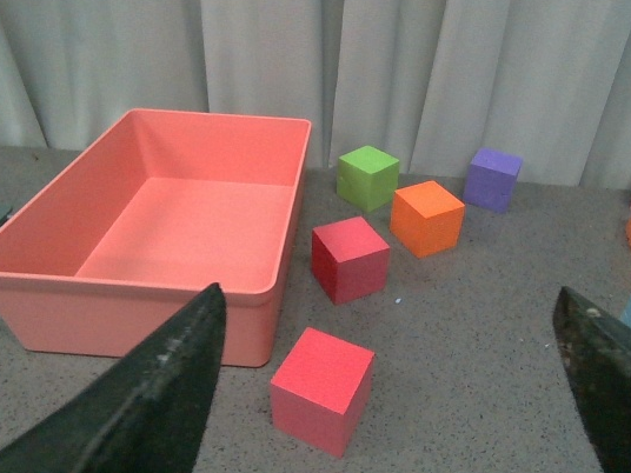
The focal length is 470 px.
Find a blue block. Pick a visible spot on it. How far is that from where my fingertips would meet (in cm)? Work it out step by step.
Where the fingertips would meet: at (383, 314), depth ~ 10.2 cm
Blue block: at (492, 172), depth ~ 62.8 cm
Ahead = object depth - fingertip depth = 62.8 - 10.2 = 52.6 cm
Right of the fingertips ~ 19.3 cm
Down from the fingertips ~ -7.9 cm
Total distance = sqrt(ahead**2 + right**2 + down**2) = sqrt(52.6**2 + 19.3**2 + (-7.9)**2) = 56.6 cm
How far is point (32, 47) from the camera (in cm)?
68.0
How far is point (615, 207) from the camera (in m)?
0.686
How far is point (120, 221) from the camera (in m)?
0.585
